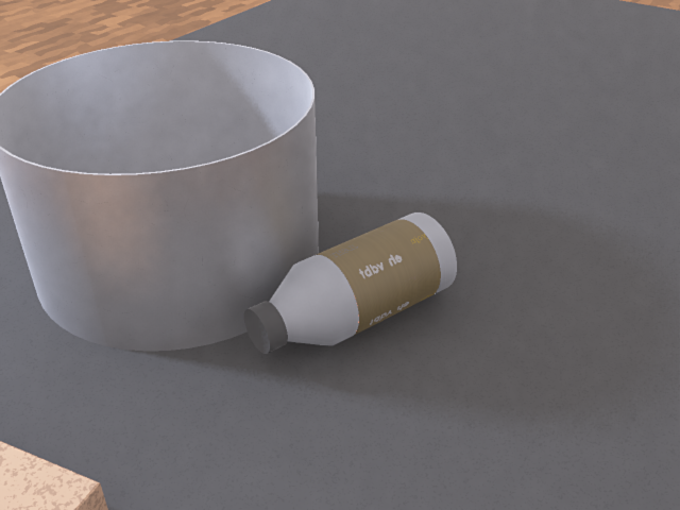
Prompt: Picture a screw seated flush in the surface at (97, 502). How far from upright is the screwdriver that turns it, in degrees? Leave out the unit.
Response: 90

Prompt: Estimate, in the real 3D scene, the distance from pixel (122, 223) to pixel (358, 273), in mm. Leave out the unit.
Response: 144

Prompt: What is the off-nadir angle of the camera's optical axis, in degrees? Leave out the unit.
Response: 55

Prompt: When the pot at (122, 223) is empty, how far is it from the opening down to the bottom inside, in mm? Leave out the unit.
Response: 127

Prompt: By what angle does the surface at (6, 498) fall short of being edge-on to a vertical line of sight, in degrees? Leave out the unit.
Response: 90

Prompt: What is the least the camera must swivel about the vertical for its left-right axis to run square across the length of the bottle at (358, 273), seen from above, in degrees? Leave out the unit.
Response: 54

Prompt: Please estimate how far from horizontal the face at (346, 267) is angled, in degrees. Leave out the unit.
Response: 20

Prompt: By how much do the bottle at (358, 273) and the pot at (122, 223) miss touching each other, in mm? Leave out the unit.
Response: 8

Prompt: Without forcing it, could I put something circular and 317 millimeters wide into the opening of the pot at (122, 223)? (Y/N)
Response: N

